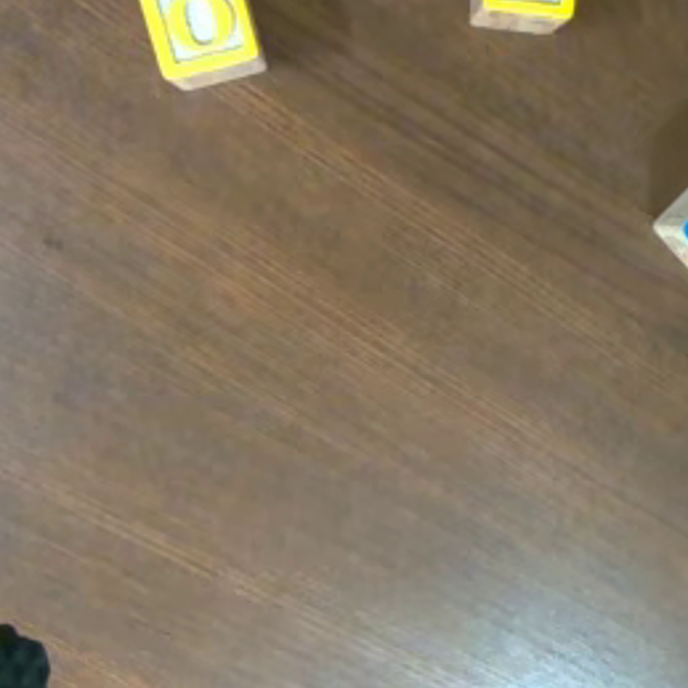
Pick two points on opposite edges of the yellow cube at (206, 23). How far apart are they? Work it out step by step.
Real size ≈ 3.0 cm
Edges: (153, 39), (247, 11)
Apparent size = √((247 − 153)² + (39 − 11)²) = 98 px
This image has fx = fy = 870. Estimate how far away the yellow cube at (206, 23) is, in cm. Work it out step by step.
Depth = focal length × real size ÷ apparent size = 870 × 3.0 ÷ 98 = 26.6 cm
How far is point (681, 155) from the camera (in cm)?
32.2
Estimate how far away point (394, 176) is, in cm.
31.0
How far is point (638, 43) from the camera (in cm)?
31.2
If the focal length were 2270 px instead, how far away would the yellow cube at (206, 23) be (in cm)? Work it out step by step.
Depth = focal length × real size ÷ apparent size = 2270 × 3.0 ÷ 98 = 69.5 cm
